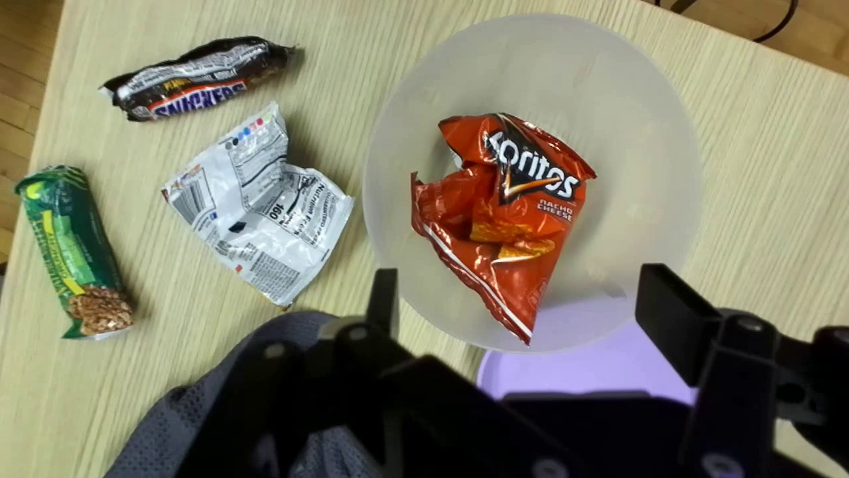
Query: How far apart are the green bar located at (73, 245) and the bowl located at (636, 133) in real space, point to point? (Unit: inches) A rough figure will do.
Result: My estimate is 17 in.
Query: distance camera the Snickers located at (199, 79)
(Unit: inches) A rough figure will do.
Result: 14 in, roughly.
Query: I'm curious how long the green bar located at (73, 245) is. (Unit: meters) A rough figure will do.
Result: It comes to about 0.14 m.
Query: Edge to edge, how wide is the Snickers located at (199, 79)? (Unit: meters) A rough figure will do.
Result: 0.04 m
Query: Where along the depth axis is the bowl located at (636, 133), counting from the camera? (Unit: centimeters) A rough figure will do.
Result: It's 34 cm away.
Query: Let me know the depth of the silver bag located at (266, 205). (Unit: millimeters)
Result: About 349 mm.
